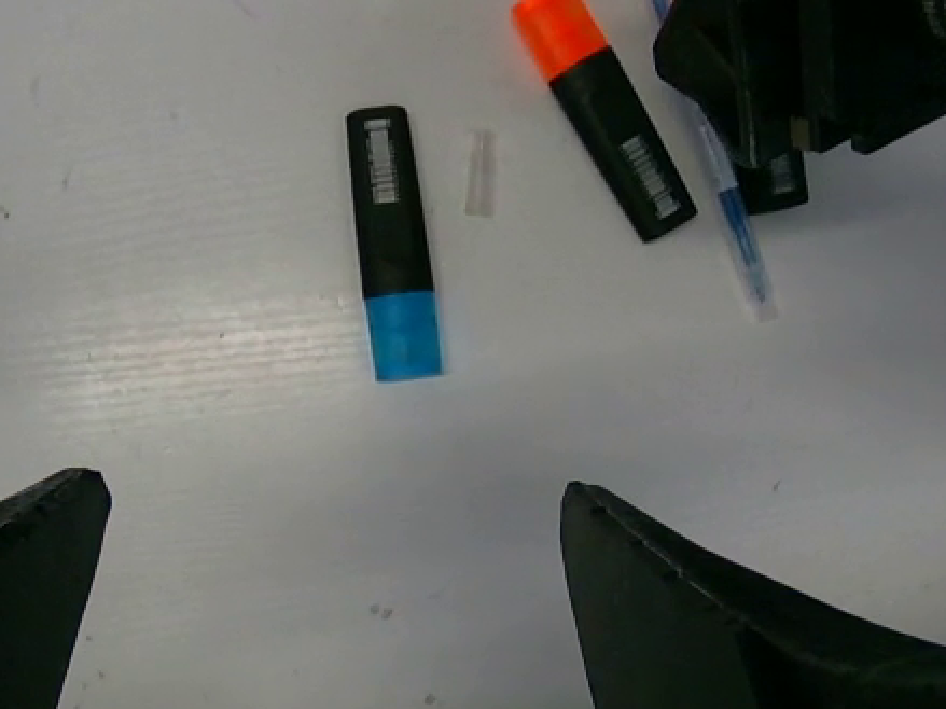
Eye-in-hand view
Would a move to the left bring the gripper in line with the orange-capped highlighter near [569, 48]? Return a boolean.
false
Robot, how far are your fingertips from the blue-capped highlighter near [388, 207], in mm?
193 mm
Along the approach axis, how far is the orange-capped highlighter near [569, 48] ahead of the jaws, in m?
0.221 m
